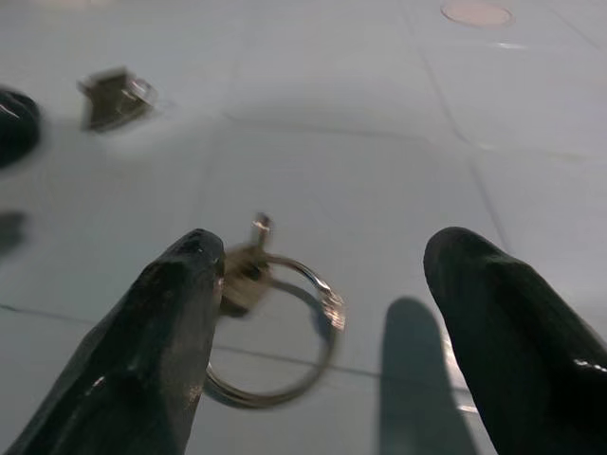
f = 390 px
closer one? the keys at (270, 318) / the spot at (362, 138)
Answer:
the keys at (270, 318)
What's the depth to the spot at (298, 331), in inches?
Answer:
around 4.3 in
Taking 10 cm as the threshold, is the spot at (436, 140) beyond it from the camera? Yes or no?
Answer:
yes
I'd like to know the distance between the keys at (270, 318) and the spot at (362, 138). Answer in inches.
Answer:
around 4.1 in
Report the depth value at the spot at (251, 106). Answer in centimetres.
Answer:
around 19.8 cm
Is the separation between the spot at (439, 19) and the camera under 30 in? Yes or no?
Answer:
yes
